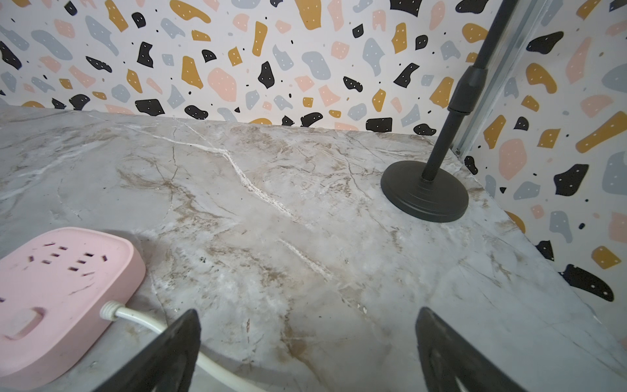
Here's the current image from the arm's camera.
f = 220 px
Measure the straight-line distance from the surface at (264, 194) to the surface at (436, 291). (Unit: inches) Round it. ~8 inches
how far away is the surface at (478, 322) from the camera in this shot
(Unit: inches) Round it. ~7 inches
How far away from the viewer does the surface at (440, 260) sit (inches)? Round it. ~9 inches
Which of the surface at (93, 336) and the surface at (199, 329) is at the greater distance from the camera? the surface at (93, 336)
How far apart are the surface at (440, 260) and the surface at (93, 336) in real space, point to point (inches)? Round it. ~12 inches
